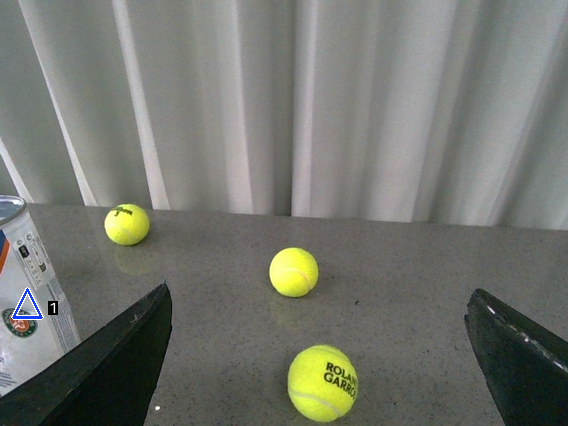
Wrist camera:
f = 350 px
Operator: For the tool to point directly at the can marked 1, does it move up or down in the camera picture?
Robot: down
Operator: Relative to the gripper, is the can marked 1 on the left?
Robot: Yes.
